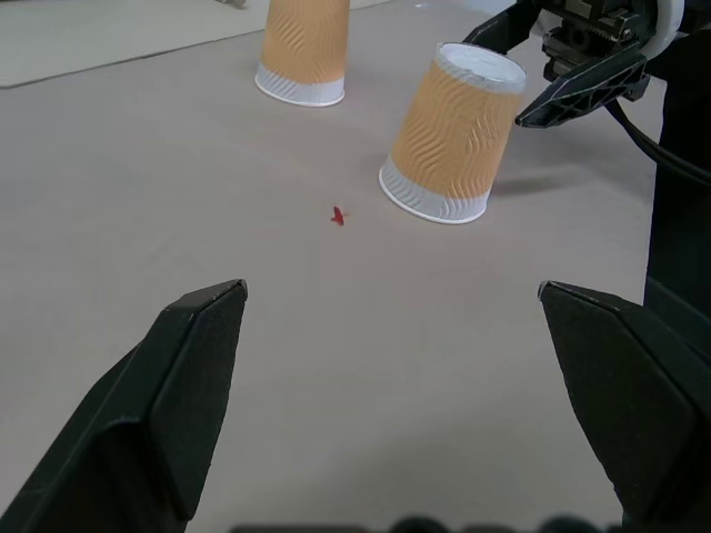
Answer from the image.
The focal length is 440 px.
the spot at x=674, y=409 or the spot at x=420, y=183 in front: The spot at x=674, y=409
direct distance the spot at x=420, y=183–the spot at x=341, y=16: 15 cm
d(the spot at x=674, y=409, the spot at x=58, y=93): 37 cm
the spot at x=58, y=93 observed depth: 29 cm
